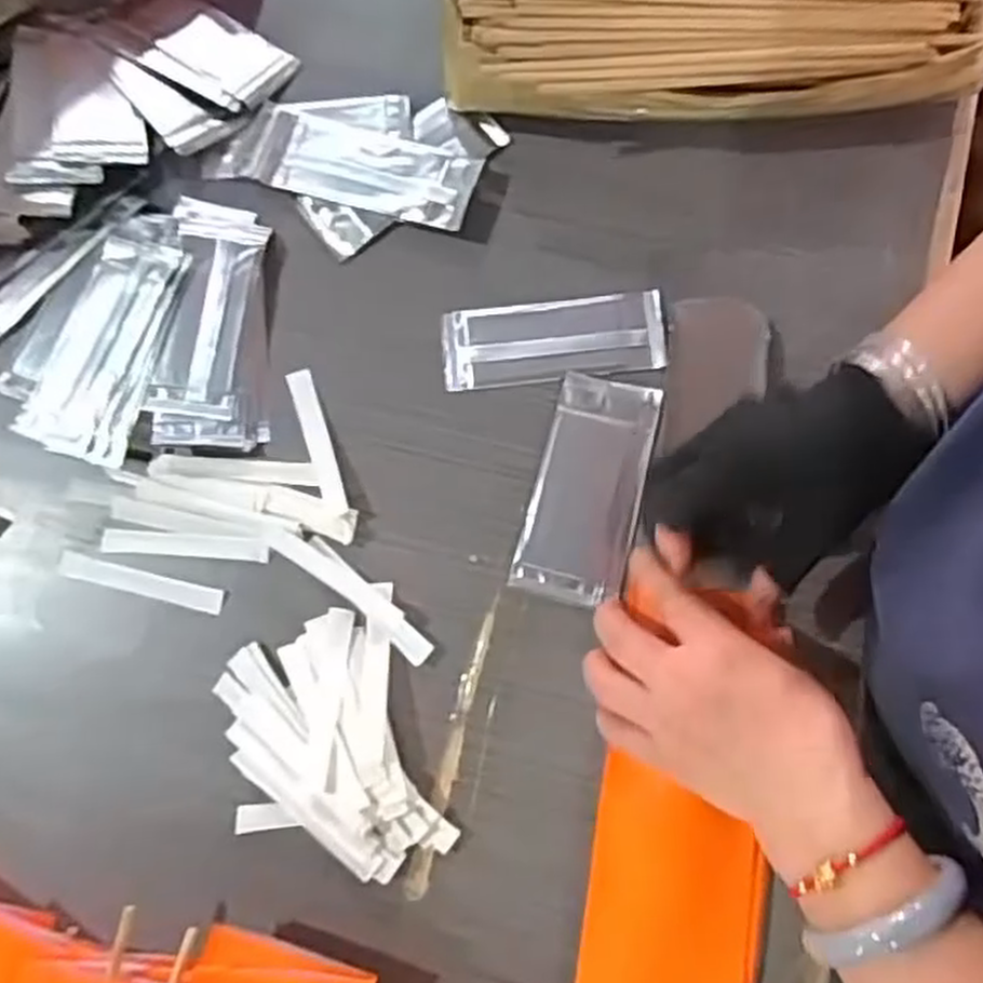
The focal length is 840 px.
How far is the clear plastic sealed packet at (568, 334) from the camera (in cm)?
48.2
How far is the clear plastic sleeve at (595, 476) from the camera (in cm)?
46.1
